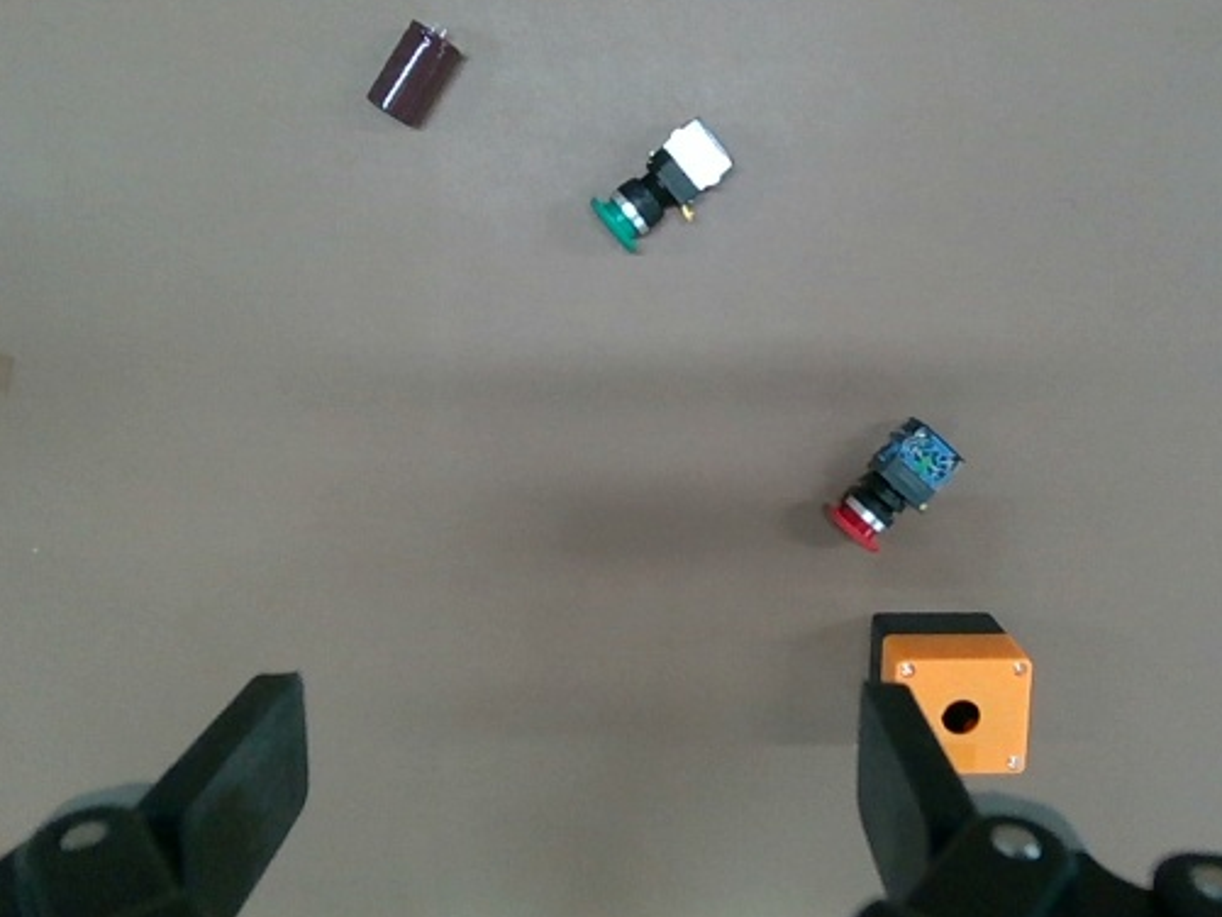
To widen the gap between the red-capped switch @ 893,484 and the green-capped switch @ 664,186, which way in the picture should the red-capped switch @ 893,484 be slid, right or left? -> Right.
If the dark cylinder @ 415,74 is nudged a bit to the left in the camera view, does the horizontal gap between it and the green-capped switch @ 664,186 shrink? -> No.
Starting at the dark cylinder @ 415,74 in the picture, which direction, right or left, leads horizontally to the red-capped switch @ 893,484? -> Right.
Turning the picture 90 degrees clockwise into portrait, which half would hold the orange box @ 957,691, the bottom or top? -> Bottom.
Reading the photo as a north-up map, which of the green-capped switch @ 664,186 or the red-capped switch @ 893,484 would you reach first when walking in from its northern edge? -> The green-capped switch.
